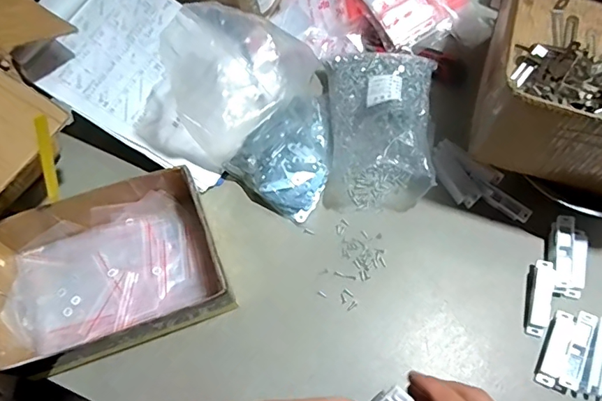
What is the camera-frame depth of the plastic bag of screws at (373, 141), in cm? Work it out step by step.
Edges: (379, 52), (379, 209)
Actual size parallel to the image plane ≈ 20.9 cm
Apparent size = 209 - 52 = 157 px
Focal length ≈ 460 px
Depth = focal length · actual size / apparent size = 460 · 20.9 / 157 = 61.2 cm
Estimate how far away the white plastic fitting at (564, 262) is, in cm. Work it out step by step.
Edges: (570, 216), (564, 297)
Actual size parallel to the image plane ≈ 10.3 cm
Apparent size = √((570 - 564)² + (297 - 216)²) = 81 px
Depth = focal length · actual size / apparent size = 460 · 10.3 / 81 = 58.5 cm
